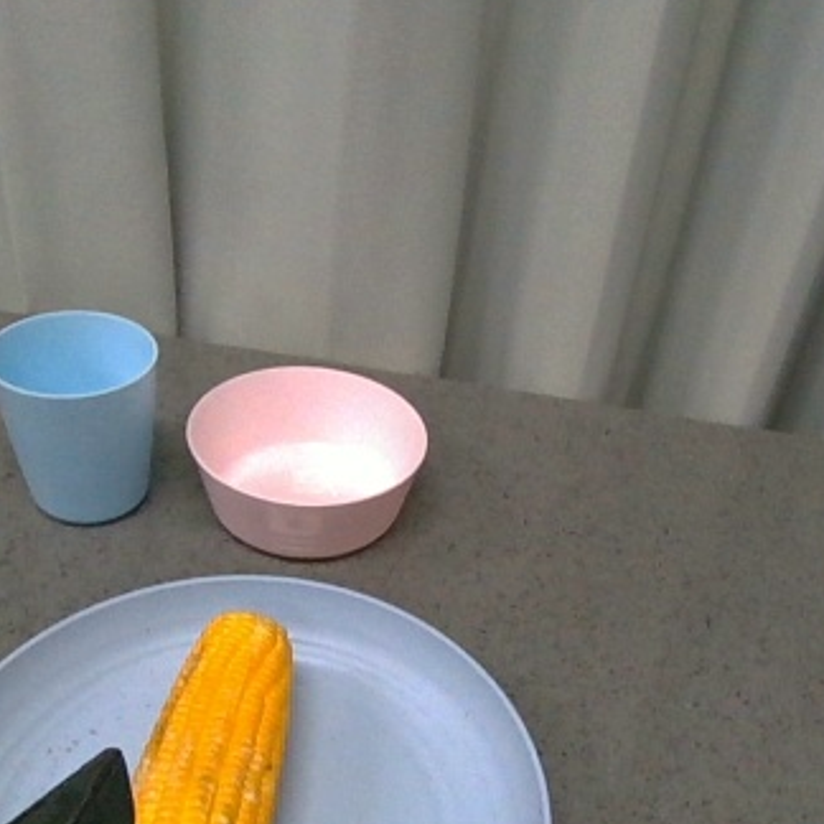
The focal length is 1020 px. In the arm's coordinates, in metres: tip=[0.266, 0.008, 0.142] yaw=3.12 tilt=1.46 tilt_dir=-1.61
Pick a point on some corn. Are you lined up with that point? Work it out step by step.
Corn: at (209, 766)
Going straight down, the gripper lands: below the picture
Gap right in the picture: about -0.067 m
Gap up in the picture: about 0.159 m
Picture right, in the arm's axes = (cos(yaw), sin(yaw)) = (cos(3.12), sin(3.12)) = (-1.000, 0.022)
Picture up, in the arm's axes = (-sin(yaw), cos(yaw)) = (-0.022, -1.000)
Move = gap right * picture right + gap up * picture up = -0.067 * (-1.000, 0.022) + 0.159 * (-0.022, -1.000) = (0.064, -0.160) m
Target = tip + move = (0.266, 0.008) + (0.064, -0.160) = (0.330, -0.152) m
Distance to move = sqrt(0.064^2 + (-0.160)^2) = 0.172 m
Lined up (within 0.02 m)? 0.172 >= 0.02, so no
